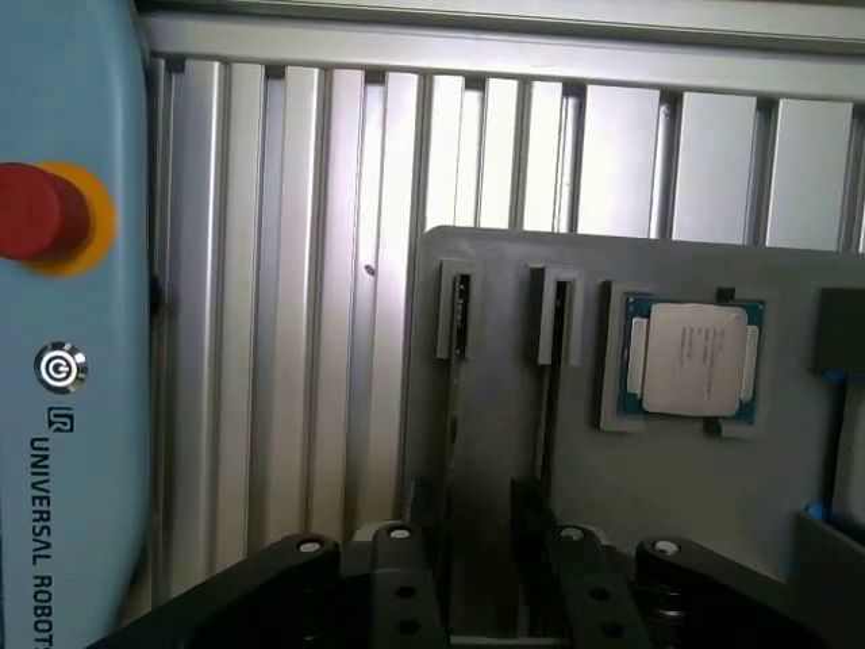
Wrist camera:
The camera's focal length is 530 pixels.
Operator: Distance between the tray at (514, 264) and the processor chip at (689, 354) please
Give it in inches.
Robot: 2.9 inches.
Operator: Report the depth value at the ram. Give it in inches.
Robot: 8.0 inches.
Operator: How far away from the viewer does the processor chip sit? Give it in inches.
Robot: 7.8 inches.
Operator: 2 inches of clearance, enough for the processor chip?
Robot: Yes.
